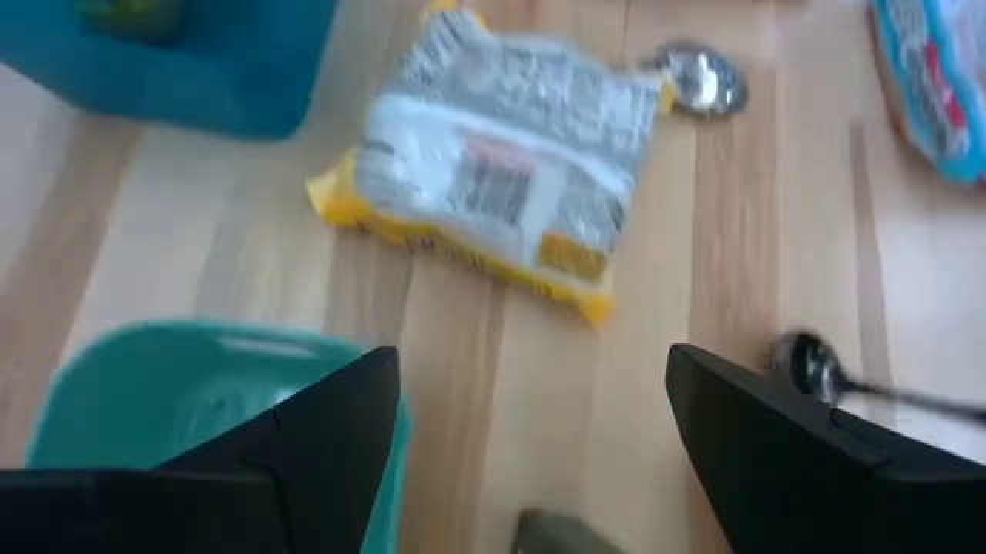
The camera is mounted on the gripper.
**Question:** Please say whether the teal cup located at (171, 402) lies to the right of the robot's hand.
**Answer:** No

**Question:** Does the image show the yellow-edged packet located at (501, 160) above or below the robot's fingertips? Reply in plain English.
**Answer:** In the image, the yellow-edged packet located at (501, 160) is above the robot's fingertips.

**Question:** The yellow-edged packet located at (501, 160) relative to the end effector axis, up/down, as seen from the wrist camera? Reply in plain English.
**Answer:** I'd say 33 mm up.

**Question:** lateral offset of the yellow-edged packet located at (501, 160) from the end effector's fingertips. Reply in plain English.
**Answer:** For the yellow-edged packet located at (501, 160): 8 mm left.

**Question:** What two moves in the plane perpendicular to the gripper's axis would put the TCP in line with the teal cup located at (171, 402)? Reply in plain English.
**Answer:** Aligning the claw with the teal cup located at (171, 402) in the gripper's own frame takes 132 mm left and 50 mm down.

